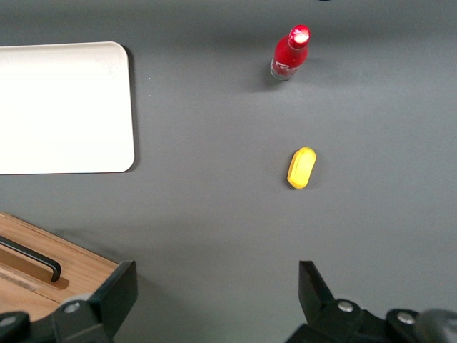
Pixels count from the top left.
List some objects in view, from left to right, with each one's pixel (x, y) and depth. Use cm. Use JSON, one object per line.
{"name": "wooden drawer box", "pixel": [26, 285], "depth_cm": 46.1}
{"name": "white tray", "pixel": [64, 108], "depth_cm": 58.2}
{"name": "red bottle", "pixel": [291, 51], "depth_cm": 39.8}
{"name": "yellow plastic object", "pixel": [302, 163], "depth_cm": 53.6}

